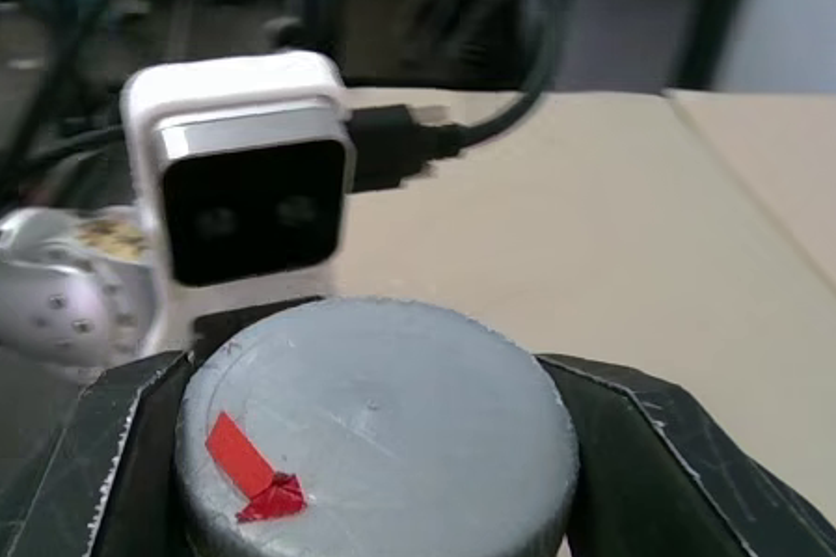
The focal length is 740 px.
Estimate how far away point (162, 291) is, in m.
0.170
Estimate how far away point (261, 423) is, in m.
0.083
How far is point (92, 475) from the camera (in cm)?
6.6
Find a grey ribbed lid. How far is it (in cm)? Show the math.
Position in the image: (421, 431)
Endpoints: (177, 468), (576, 468)
Apparent span = 576 − 177 = 399 px
Physical span ≈ 4.4 cm
Distance = focal length × physical span / apparent span = 740 × 4.4 / 399 = 8.2 cm
